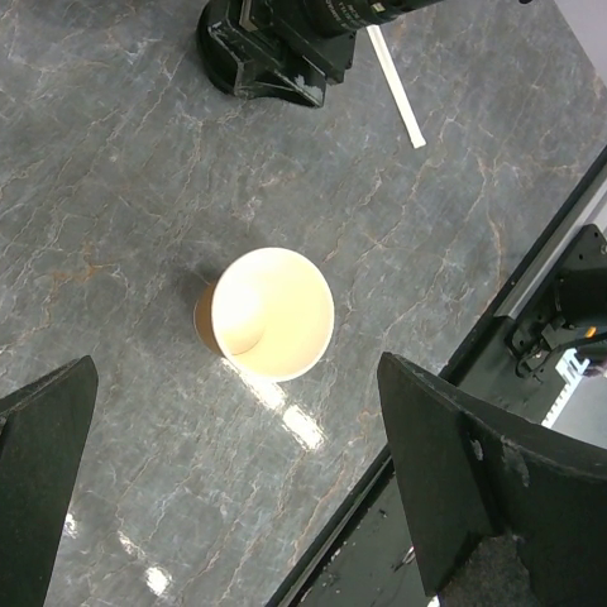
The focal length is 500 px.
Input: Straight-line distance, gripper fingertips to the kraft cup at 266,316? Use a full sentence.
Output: Measured from the fingertips, the kraft cup at 266,316 is 0.269 metres away.
